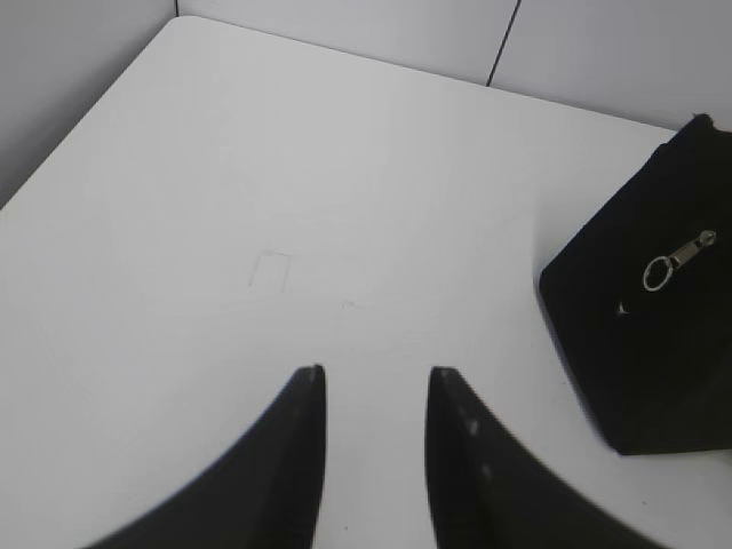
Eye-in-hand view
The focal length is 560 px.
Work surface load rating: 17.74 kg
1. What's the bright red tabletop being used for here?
The tabletop is white, not red.
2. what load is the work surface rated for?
17.74 kg
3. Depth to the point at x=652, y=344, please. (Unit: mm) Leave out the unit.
357
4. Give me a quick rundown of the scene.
A mostly bare white surface fills the view, with two dark gripper fingers reaching in from the bottom. At the right edge there's a black object with a small metallic ring-shaped piece on it. A thin dark line, maybe a cable, runs up from the far edge of the surface.
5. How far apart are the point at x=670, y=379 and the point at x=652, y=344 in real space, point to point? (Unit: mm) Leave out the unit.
23
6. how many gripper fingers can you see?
There are two gripper fingers in view.
